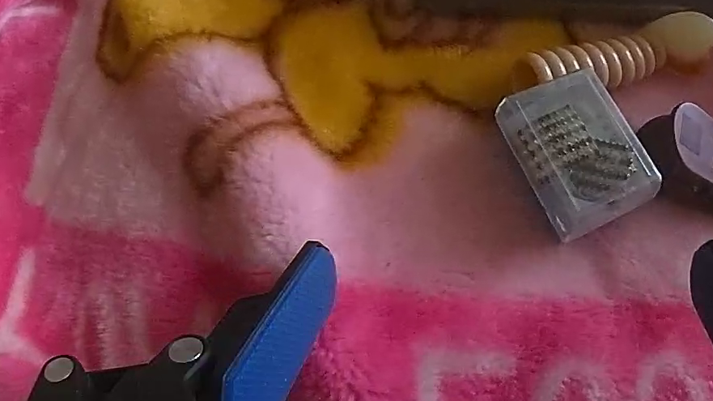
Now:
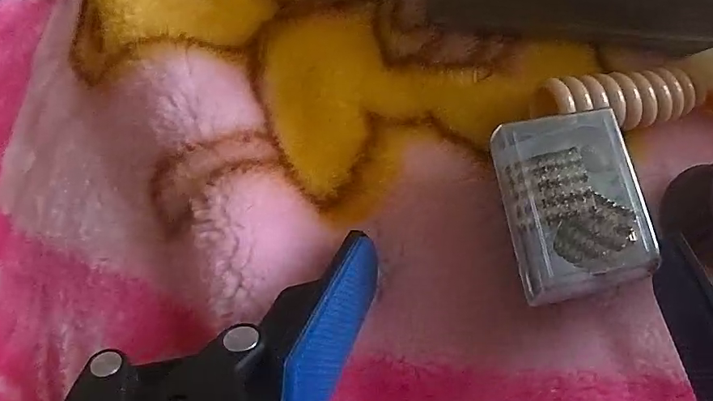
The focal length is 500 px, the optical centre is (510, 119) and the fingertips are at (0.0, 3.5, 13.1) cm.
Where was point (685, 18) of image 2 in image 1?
out of view
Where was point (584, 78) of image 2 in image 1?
[556, 49]
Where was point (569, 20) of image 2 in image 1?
out of view
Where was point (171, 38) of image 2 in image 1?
[193, 33]
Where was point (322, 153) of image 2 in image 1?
[334, 117]
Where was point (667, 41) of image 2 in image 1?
[630, 12]
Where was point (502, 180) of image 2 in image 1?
[511, 139]
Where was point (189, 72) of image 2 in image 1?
[212, 59]
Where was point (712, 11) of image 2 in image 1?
out of view
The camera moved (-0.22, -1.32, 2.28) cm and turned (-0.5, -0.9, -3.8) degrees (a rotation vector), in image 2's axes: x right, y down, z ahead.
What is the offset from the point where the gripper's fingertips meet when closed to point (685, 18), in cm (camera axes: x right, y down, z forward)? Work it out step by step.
Same point in image 1: out of view, so can't triangulate
Depth by eye ~ 15.2 cm
Right of the camera ~ 5.7 cm
Down from the camera ~ -3.3 cm
From the fingertips = (right, down, depth) - fingertips = (5.7, -3.3, 15.2) - (0.0, 3.5, 13.1) = (5.7, -6.8, 2.1) cm
If I closed now, would that point be between the fingertips? no
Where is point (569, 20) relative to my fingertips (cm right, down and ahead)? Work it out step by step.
Same point in image 1: out of view, so can't triangulate
Depth by eye ~ 15.5 cm
Right of the camera = (x - centre x) * depth / focal length = (569 - 510) * 15.5 / 500 = 1.8 cm
Down from the camera = (y - centre y) * depth / focal length = (20 - 119) * 15.5 / 500 = -3.1 cm
From the fingertips = (right, down, depth) - fingertips = (1.8, -3.1, 15.5) - (0.0, 3.5, 13.1) = (1.8, -6.6, 2.4) cm
If I closed now, would that point be between the fingertips? no
